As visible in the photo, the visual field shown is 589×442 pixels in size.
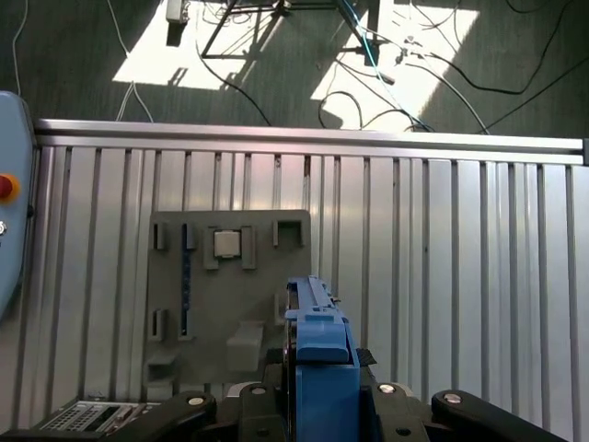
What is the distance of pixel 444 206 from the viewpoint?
0.49 meters

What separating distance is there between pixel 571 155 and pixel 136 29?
1457 mm

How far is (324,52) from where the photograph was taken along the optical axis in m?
1.38

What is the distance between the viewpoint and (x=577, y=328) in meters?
0.48

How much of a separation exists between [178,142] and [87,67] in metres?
1.17

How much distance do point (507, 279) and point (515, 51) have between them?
1.32 metres

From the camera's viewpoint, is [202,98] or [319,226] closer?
[319,226]

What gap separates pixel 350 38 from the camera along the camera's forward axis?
4.537ft

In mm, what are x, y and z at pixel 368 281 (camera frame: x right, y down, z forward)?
(100, 73, 479)

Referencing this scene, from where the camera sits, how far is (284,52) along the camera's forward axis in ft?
4.50

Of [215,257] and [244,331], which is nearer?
[244,331]

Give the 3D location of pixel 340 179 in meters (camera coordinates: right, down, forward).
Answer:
(0.065, -0.062, 0.490)

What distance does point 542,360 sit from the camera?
47.6 centimetres

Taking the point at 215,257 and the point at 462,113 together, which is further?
the point at 462,113

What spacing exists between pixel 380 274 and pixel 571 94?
144.1 centimetres

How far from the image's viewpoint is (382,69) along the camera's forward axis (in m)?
1.38

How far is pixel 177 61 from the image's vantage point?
136.1cm

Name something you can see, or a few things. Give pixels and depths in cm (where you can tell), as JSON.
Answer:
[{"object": "pendant", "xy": [10, 185]}, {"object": "grey fixture plate", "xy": [231, 295], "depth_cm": 46.3}]
